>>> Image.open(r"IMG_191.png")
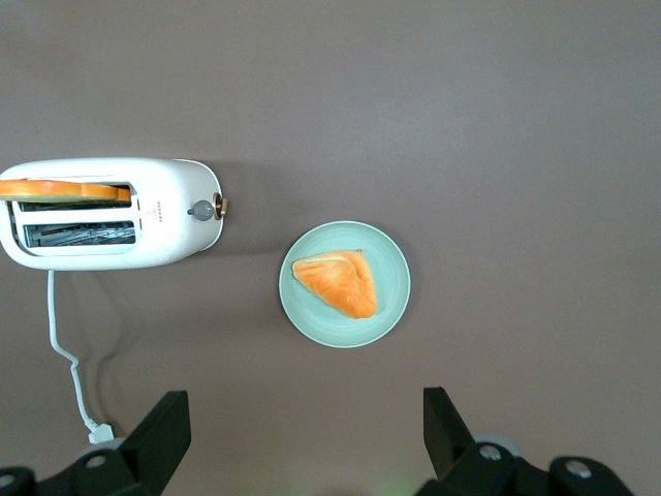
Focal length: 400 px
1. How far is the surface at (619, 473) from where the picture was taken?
68.3 cm, roughly.
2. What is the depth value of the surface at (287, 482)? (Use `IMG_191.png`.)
That's 68.5 cm.
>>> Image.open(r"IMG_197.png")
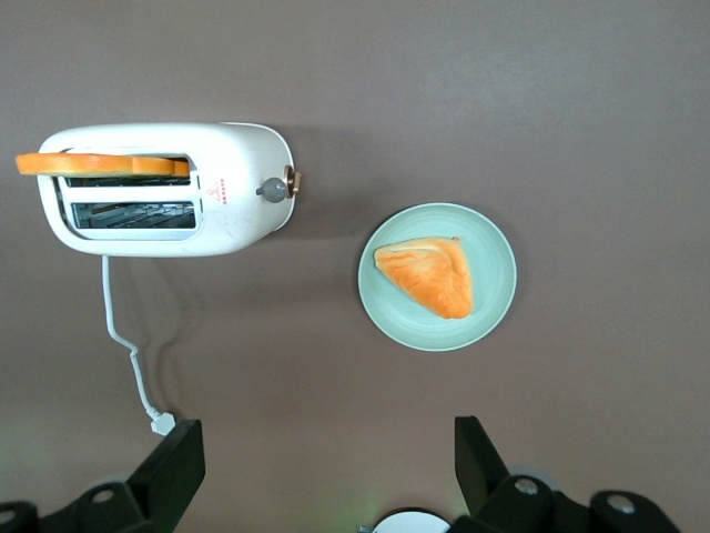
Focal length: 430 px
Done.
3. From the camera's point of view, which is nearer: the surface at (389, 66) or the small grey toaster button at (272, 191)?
The small grey toaster button at (272, 191) is closest.
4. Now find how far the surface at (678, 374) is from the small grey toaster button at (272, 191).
Around 58.1 cm, point to point.
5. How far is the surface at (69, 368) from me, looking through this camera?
67.0 cm or so.
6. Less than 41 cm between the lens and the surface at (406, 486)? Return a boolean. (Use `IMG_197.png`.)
False
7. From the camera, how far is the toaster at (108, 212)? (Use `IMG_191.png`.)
Estimated at 45.3 cm.
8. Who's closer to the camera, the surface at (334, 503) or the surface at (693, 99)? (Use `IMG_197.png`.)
I'd say the surface at (693, 99).
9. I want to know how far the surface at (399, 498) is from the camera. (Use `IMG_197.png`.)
Close to 67.5 cm.
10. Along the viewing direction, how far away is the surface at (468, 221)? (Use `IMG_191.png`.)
Depth: 61.2 cm.
